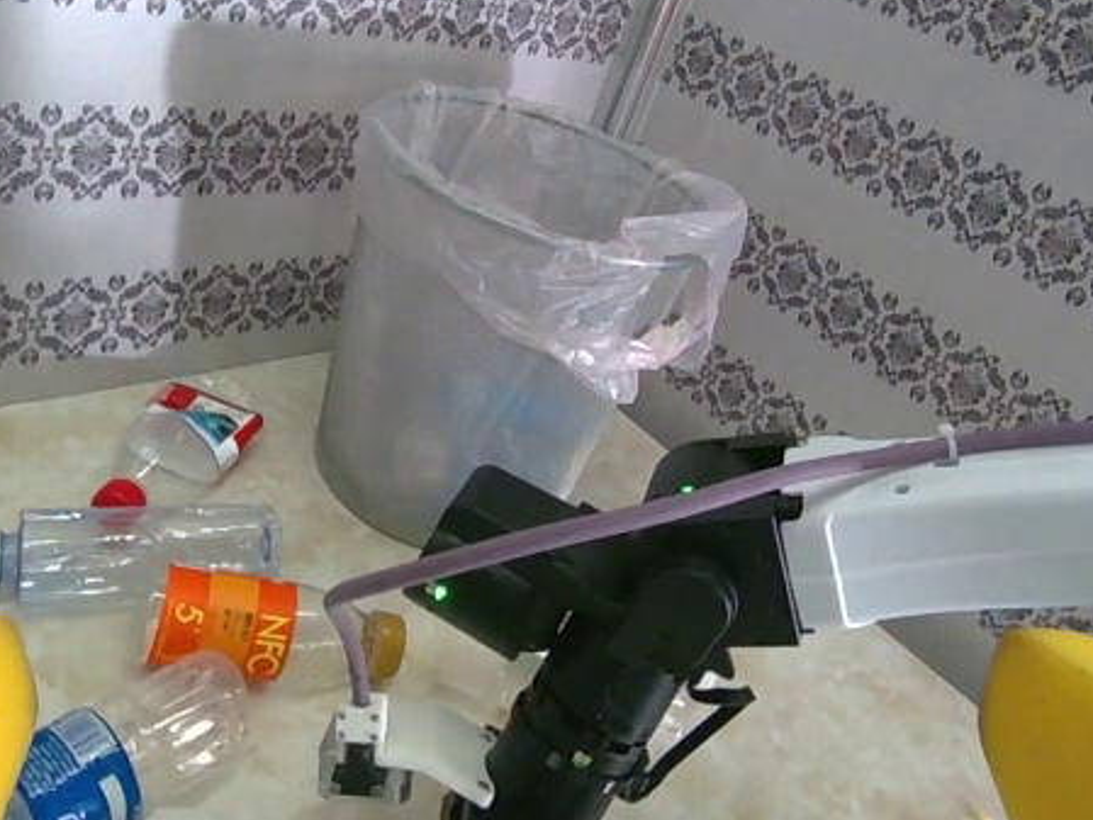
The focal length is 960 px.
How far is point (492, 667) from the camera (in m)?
0.641
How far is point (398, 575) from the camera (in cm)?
40.1
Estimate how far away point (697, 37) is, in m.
0.917
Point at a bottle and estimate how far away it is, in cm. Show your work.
Position in the image: (69, 558)
Endpoints: (121, 510), (122, 605)
Apparent span = sqrt((122 - 121)^2 + (605 - 510)^2) = 95 px
True span: about 5.7 cm
Distance = focal length * true span / apparent span = 960 * 5.7 / 95 = 57.6 cm
